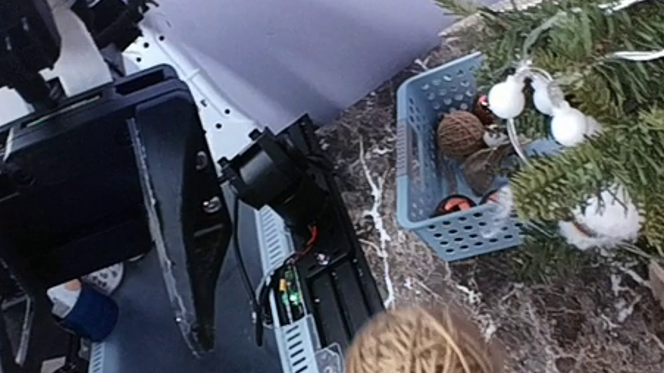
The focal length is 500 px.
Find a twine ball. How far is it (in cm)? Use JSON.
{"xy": [459, 128], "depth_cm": 50.2}
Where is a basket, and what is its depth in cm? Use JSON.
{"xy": [469, 234], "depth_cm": 43.1}
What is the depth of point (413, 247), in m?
0.520
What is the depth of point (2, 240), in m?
0.163
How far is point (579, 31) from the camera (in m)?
0.116
